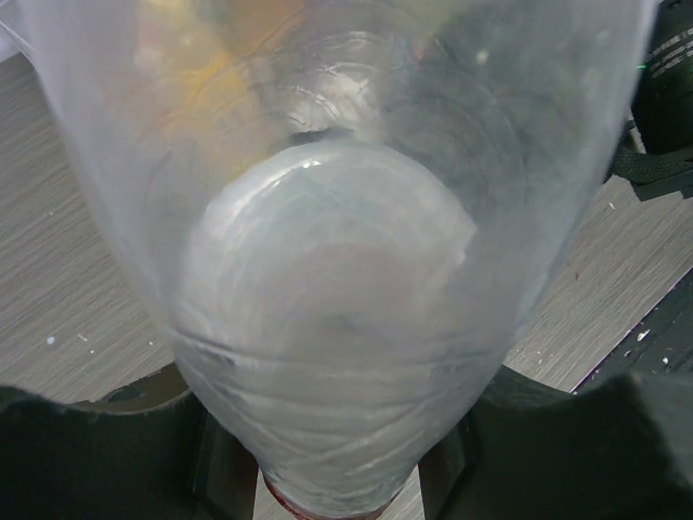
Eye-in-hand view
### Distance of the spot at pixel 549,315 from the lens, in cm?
40.7 centimetres.

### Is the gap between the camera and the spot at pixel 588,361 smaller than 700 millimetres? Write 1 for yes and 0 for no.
1

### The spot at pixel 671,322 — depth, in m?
0.406 metres.

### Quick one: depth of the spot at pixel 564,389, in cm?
39.5 centimetres.

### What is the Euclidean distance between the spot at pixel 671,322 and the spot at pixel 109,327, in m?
0.541 metres.

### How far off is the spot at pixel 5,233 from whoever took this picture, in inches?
17.2 inches.

